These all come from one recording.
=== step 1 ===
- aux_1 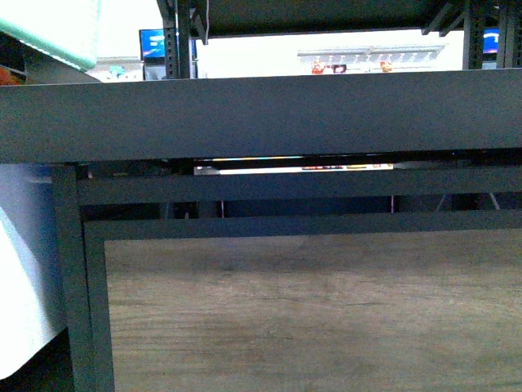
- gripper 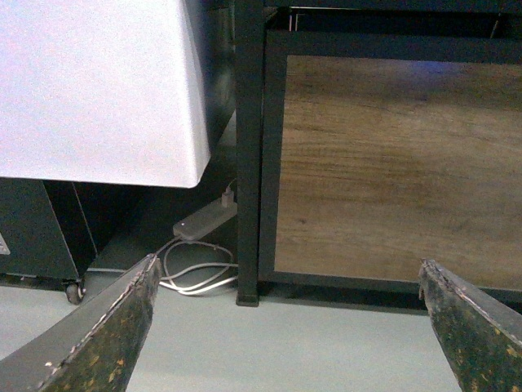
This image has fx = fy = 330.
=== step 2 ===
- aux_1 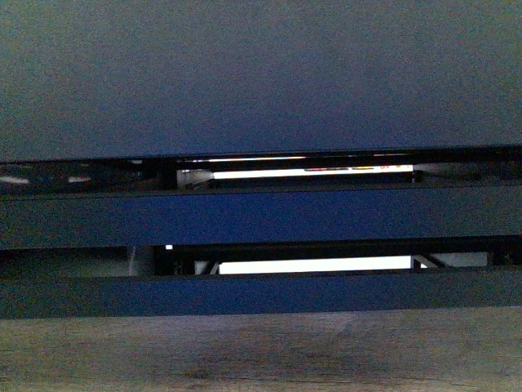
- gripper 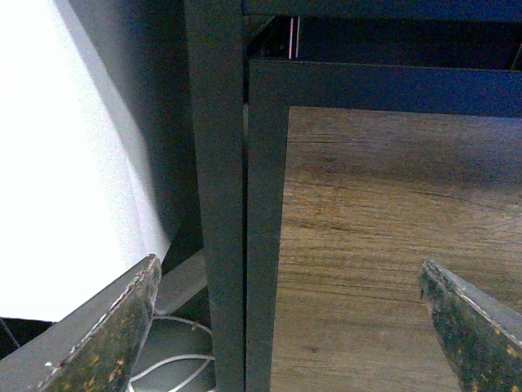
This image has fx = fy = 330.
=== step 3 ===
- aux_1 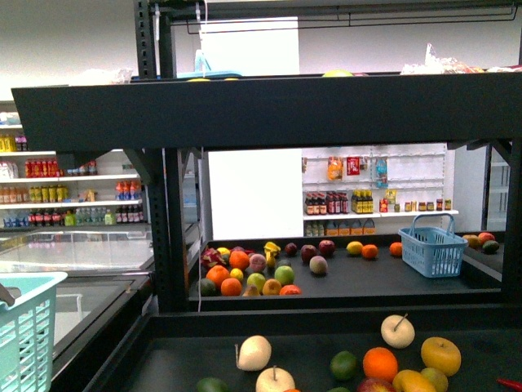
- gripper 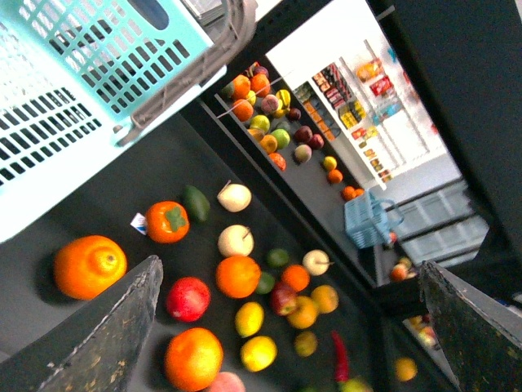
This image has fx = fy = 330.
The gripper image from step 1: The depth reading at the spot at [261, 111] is 472mm.
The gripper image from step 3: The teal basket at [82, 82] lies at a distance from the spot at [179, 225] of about 292mm.
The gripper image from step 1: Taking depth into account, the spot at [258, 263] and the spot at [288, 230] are 109mm apart.
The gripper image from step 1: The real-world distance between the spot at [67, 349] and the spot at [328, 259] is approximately 580mm.
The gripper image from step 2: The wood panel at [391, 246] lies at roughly 276mm from the camera.
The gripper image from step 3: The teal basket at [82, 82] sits 467mm from the camera.
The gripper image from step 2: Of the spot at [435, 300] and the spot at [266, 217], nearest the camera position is the spot at [435, 300].
